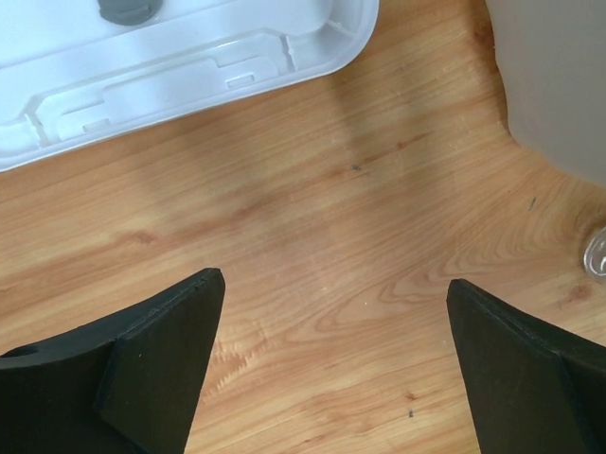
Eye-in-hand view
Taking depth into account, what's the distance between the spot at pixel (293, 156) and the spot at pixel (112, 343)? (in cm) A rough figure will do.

15

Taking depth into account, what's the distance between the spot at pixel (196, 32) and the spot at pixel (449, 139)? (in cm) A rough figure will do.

14

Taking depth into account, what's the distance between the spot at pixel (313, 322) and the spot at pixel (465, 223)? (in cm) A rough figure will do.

11

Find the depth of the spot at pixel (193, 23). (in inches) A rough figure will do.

8

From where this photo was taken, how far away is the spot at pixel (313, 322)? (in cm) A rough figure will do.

25

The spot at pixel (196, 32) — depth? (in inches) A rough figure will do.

8

